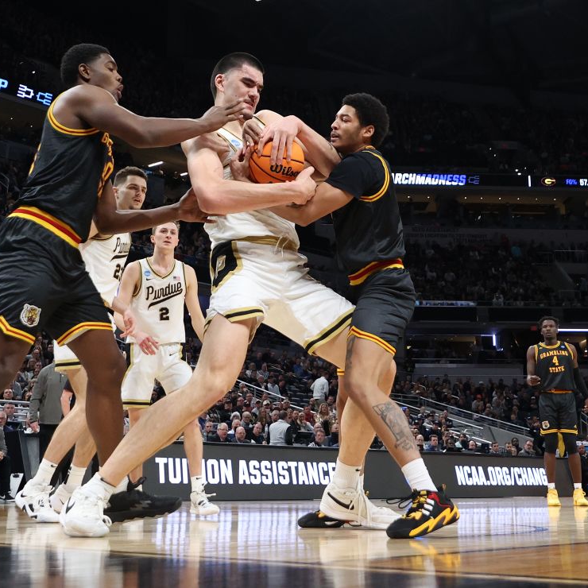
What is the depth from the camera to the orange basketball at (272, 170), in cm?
407.0
